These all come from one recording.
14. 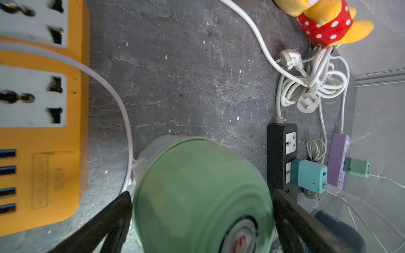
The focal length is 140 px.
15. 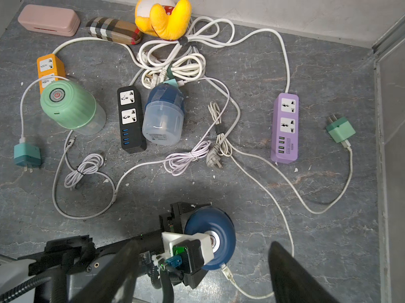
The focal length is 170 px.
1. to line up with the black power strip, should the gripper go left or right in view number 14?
Right
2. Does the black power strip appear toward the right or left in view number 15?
Left
